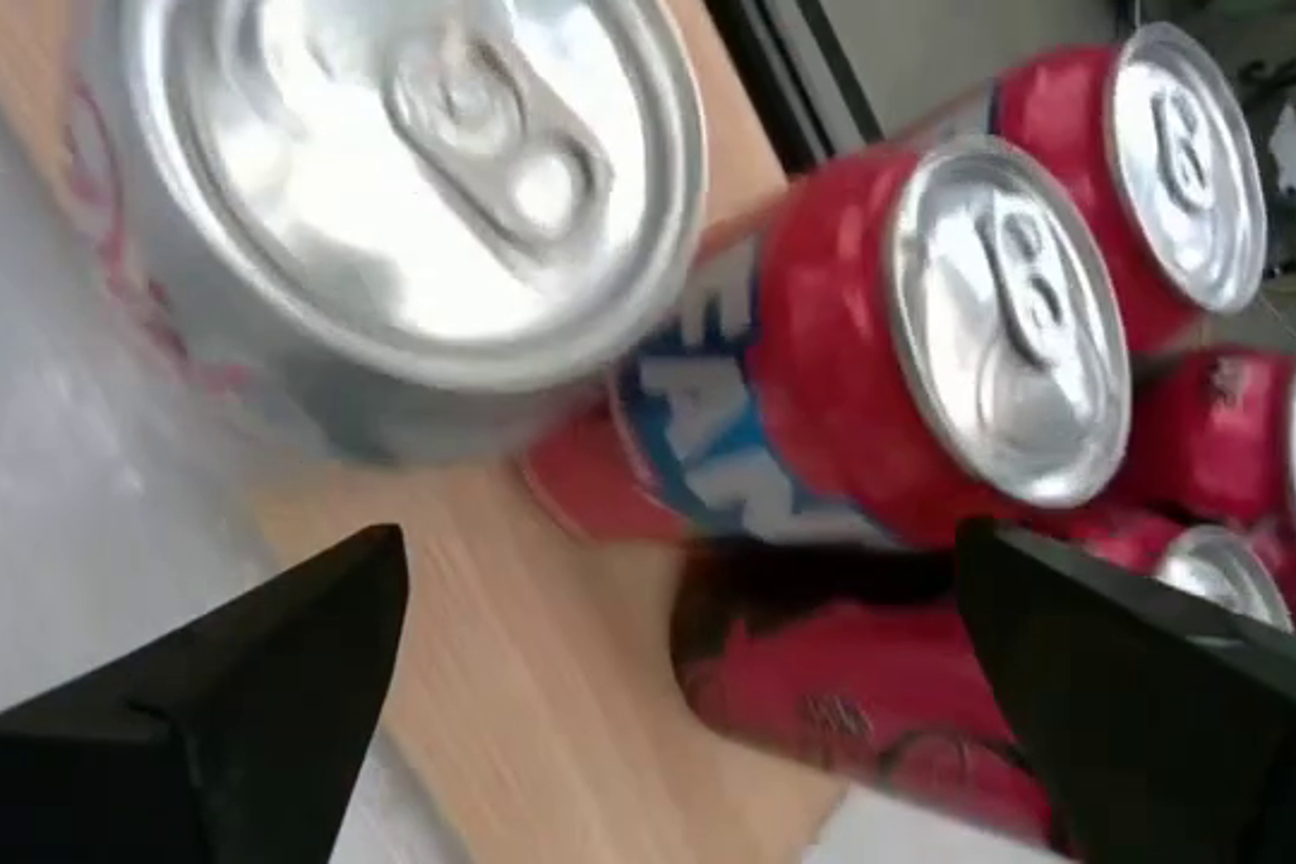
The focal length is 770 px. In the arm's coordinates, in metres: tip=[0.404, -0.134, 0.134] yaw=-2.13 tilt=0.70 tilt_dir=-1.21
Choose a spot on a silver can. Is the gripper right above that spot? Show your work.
Silver can: at (406, 202)
Where the gripper would land: (467, 564)
Offset right in the image ~ -0.040 m
Offset up in the image ~ 0.049 m
Image right, in the arm's axes = (cos(yaw), sin(yaw)) = (cos(-2.13), sin(-2.13)) = (-0.531, -0.848)
Image up, in the arm's axes = (-sin(yaw), cos(yaw)) = (0.848, -0.531)
Move = offset right * image right + offset up * image up = -0.040 * (-0.531, -0.848) + 0.049 * (0.848, -0.531) = (0.063, 0.008) m
Target = tip + move = (0.404, -0.134) + (0.063, 0.008) = (0.467, -0.126) m
Distance to move = sqrt(0.063**2 + 0.008**2) = 0.064 m
Lined up (within 0.02 m)? 0.064 >= 0.02, so no
